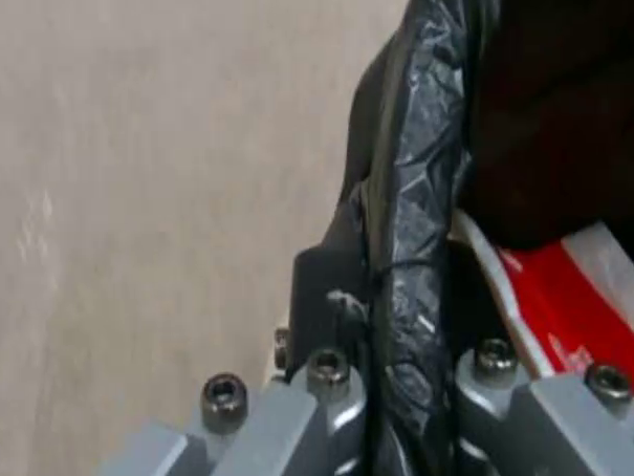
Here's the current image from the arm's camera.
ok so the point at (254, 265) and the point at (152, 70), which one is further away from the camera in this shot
point at (152, 70)
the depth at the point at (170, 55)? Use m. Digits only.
0.587
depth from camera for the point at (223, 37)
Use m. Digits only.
0.587
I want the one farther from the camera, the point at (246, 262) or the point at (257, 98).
point at (257, 98)
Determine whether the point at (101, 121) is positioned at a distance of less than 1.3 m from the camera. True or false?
true
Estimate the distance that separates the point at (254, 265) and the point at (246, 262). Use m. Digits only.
0.008
